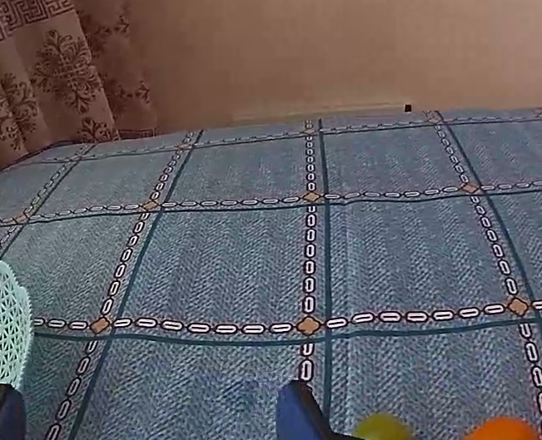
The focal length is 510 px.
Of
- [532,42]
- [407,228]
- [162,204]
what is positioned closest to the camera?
[407,228]

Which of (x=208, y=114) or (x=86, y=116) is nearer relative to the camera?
(x=86, y=116)

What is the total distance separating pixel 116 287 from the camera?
1.059ft

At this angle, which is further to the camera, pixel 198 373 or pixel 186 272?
pixel 186 272

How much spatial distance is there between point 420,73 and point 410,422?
97.5 cm

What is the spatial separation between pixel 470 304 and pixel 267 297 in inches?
4.80

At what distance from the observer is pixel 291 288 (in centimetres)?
31.0

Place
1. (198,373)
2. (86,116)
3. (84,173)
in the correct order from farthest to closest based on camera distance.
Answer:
(86,116) > (84,173) > (198,373)

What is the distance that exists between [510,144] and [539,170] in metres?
0.050

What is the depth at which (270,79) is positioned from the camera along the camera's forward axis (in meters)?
1.110

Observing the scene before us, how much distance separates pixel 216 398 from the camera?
0.814 feet

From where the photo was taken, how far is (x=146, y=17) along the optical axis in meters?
1.043

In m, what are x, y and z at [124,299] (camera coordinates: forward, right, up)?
(0.310, -0.091, -0.050)

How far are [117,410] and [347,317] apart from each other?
0.442 feet

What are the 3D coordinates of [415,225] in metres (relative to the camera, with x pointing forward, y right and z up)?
(0.345, 0.101, -0.003)

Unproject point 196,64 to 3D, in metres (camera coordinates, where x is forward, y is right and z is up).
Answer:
(1.099, -0.155, 0.347)

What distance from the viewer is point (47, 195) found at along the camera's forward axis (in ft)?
1.469

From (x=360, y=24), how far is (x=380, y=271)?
2.788ft

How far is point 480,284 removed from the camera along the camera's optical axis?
11.38 inches

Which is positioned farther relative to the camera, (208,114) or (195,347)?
(208,114)

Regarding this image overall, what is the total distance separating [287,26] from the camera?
3.410 feet

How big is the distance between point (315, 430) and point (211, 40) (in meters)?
1.070

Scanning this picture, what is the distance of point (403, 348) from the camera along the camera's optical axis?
26.2 centimetres
